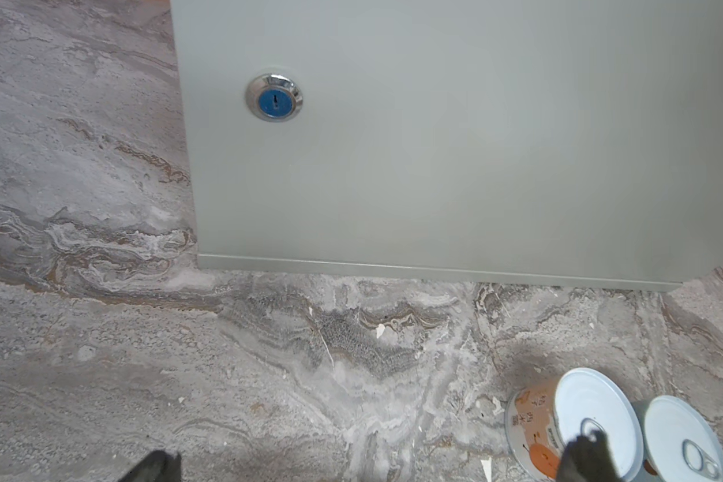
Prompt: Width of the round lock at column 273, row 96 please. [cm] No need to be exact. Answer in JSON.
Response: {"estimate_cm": 3}

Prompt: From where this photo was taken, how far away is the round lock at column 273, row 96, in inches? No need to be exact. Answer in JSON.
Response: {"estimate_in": 7}

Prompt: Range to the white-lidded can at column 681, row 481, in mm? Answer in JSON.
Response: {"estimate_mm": 284}

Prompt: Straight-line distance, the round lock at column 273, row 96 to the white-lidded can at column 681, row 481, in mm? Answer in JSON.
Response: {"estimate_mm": 371}

